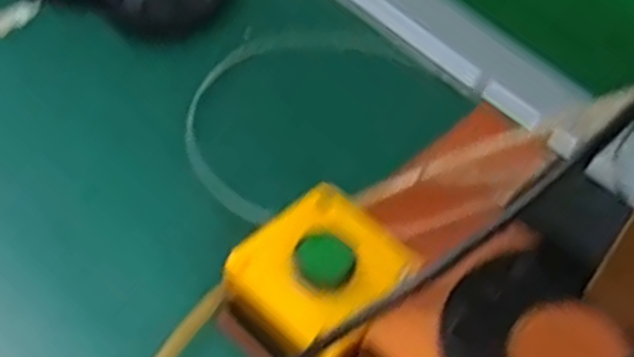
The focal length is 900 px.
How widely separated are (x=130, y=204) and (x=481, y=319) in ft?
0.816

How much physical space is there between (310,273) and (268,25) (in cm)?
21.7

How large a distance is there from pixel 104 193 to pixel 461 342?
0.257 m

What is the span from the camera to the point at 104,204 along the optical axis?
0.530m

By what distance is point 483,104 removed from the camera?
54.4 centimetres

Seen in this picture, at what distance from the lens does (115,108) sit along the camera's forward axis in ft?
1.821

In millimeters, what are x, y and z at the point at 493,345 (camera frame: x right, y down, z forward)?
(68, 66, 362)

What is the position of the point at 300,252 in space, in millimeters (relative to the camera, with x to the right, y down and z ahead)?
(-8, 33, 406)

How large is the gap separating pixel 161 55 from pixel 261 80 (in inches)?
2.88

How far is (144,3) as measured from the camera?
1.845 feet

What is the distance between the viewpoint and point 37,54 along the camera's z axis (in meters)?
0.563

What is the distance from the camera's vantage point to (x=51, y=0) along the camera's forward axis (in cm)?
58.0

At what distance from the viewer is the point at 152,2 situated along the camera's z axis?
56.5 cm

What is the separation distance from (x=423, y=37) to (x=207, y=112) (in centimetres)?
32.3

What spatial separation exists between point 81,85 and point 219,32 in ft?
0.311

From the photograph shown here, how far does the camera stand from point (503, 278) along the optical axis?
37.6 centimetres

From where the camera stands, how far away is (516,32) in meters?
0.855

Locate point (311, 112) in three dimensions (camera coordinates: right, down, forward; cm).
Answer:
(-0.4, -4.1, 57.2)
